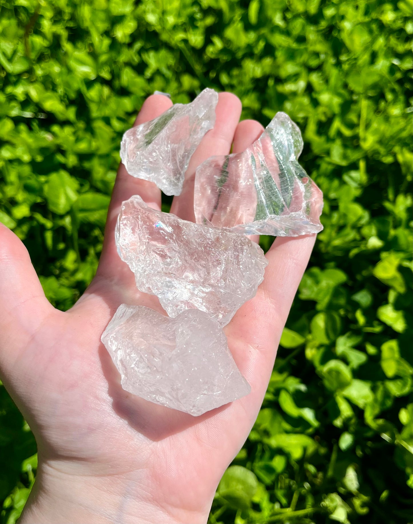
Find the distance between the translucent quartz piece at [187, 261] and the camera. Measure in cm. 26.7 cm
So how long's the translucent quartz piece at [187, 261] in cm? 6.3 cm
